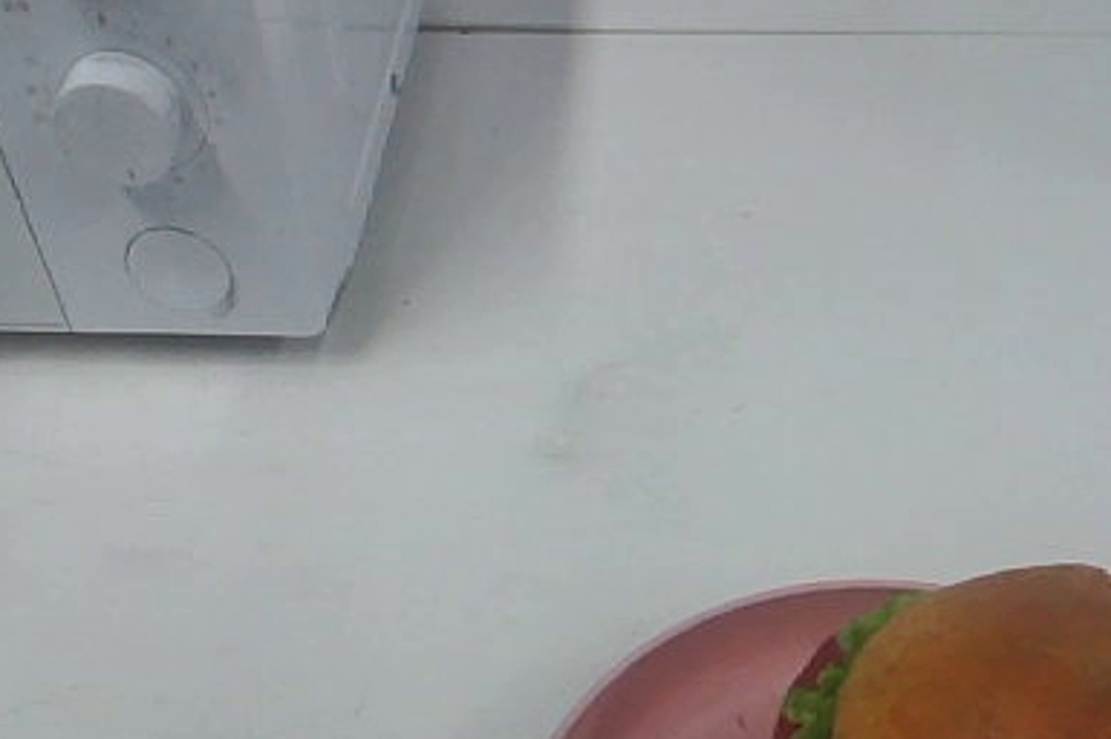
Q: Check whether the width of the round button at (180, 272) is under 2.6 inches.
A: Yes.
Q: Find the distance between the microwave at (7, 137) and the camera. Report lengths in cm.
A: 46.0 centimeters.
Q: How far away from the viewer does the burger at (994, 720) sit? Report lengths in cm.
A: 30.6 centimeters.
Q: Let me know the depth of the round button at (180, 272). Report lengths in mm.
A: 497 millimeters.
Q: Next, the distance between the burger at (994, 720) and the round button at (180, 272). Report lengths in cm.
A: 33.0 centimeters.
